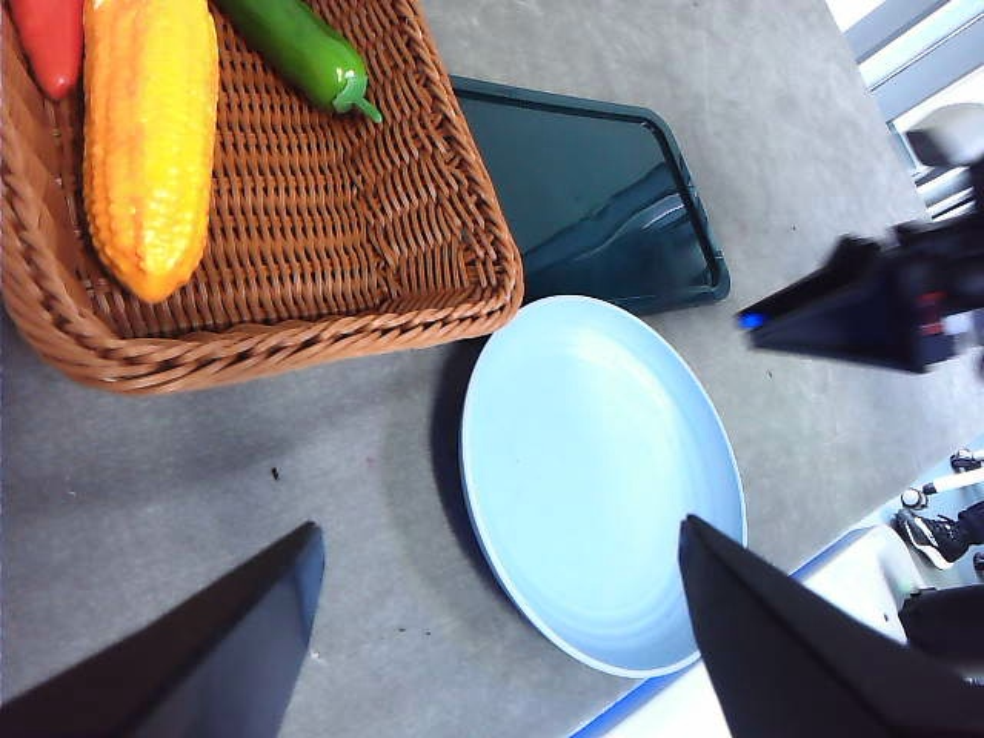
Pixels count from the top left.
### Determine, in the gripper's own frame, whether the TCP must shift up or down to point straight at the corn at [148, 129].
Up

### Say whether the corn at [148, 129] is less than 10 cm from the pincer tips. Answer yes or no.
No

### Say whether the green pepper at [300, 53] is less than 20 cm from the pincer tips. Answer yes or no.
No

